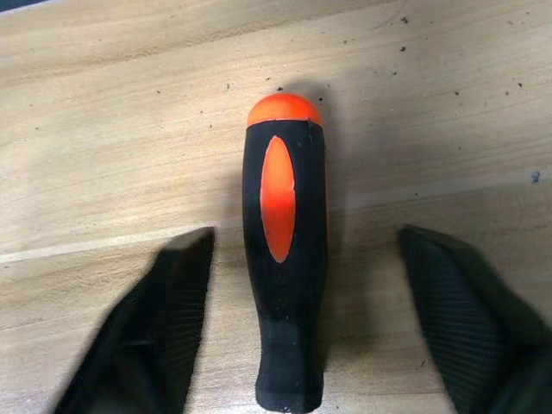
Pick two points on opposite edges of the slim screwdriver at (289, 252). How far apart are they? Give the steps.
Physical size ≈ 2.3 cm
Opposite edges: (246, 254), (327, 251)
Size in the image = √((327 - 246)² + (254 - 251)²) = 81 px
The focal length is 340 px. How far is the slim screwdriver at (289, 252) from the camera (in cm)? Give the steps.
Distance from the camera = focal length · physical size / size in the image = 340 · 2.3 / 81 = 9.7 cm
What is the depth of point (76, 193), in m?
0.13
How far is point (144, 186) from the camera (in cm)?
13.0
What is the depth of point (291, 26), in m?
0.13
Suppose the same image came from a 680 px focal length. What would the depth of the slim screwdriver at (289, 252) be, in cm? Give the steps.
Distance from the camera = focal length · physical size / size in the image = 680 · 2.3 / 81 = 19.3 cm
